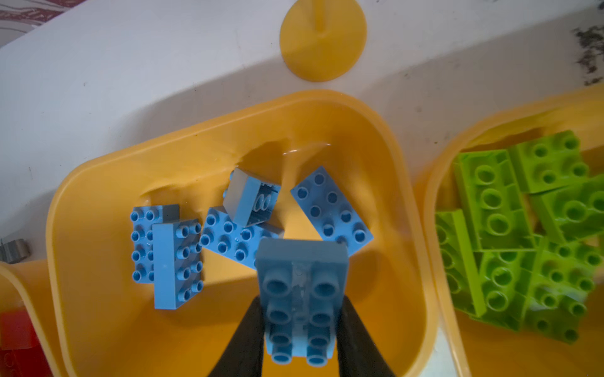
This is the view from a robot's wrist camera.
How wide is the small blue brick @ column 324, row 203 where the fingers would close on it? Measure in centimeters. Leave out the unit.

3.1

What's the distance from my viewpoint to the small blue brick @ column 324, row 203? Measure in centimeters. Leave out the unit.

16.0

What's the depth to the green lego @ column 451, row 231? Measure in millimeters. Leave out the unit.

138

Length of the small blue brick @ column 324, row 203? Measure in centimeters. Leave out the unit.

6.3

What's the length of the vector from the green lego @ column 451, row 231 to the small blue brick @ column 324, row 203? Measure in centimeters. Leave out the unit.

8.5

